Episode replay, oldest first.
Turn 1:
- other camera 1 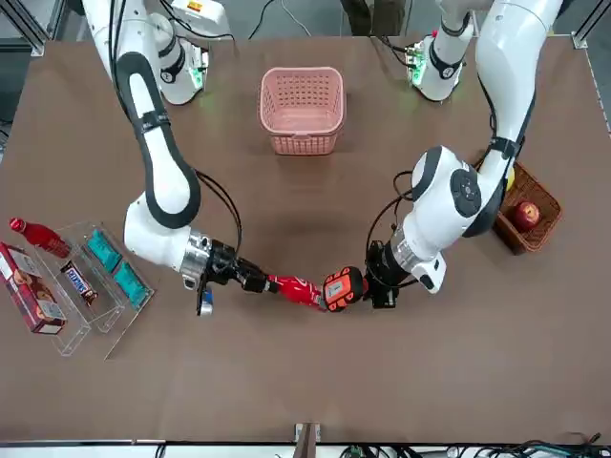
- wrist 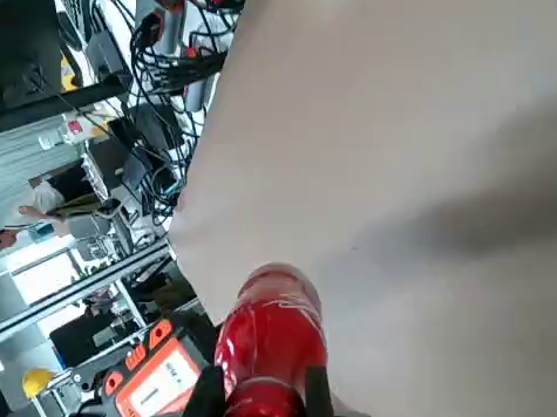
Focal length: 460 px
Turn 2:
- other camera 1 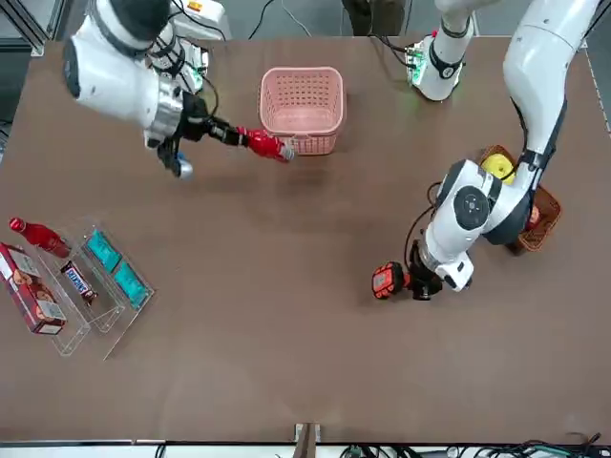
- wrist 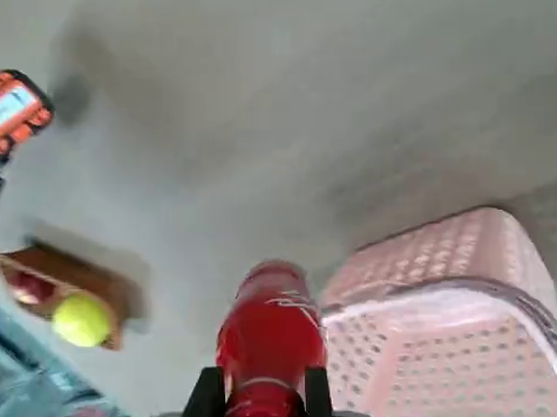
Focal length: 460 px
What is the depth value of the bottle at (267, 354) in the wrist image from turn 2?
approximately 16.4cm

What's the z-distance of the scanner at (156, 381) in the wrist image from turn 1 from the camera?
approximately 35.5cm

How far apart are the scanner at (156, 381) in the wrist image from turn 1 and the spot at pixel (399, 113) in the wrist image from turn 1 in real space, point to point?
approximately 29.9cm

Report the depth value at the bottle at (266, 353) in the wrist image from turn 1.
approximately 17.0cm

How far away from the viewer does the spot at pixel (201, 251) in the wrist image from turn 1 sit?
approximately 114.5cm

